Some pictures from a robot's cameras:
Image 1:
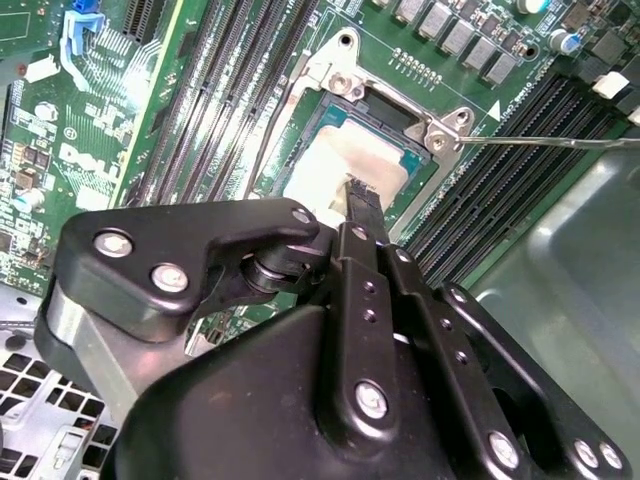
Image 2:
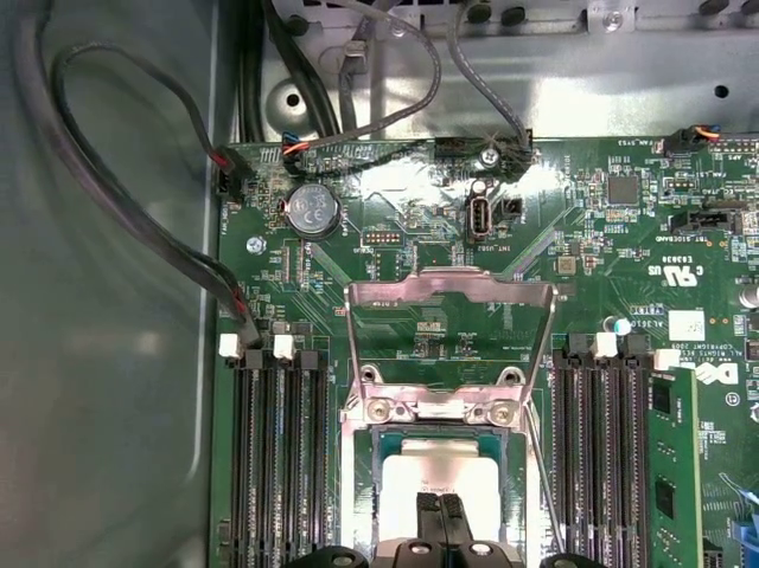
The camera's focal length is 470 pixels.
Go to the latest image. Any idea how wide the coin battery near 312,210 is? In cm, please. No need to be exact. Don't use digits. Two centimetres
